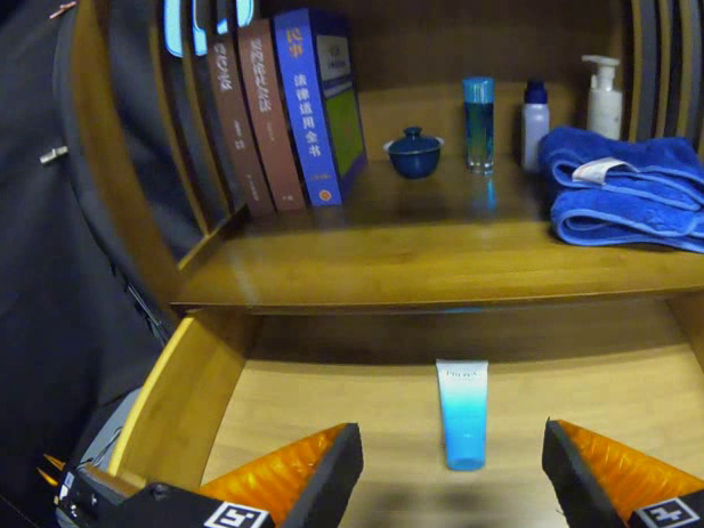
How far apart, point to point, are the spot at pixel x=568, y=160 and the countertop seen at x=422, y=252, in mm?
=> 161 millimeters.
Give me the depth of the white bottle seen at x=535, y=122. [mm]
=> 392 millimeters.
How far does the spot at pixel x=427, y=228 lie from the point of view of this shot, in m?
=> 0.37 meters.
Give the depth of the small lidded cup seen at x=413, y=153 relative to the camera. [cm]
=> 44 centimeters.
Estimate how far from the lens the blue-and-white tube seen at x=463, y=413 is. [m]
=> 0.27 meters.
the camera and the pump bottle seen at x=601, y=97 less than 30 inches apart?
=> Yep.
